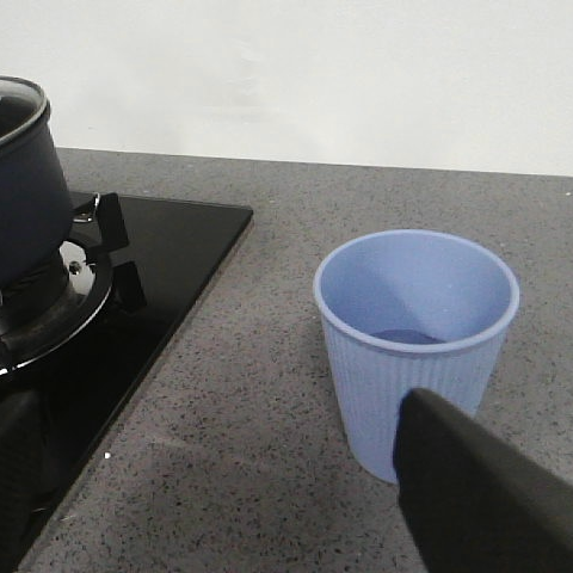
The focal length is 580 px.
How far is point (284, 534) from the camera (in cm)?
28.1
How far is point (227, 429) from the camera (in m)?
0.34
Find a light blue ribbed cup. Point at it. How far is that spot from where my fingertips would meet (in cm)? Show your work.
Where the fingertips would meet: at (229, 432), depth ≈ 11.7 cm
Light blue ribbed cup: at (419, 305), depth ≈ 30.0 cm
Forward = object depth - fingertip depth = 30.0 - 11.7 = 18.3 cm
Right of the fingertips ≈ 9.8 cm
Down from the fingertips ≈ -1.6 cm
Straight-line distance = √(forward² + right² + down²) = √(18.3² + 9.8² + (-1.6)²) = 20.8 cm
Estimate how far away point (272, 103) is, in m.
0.57
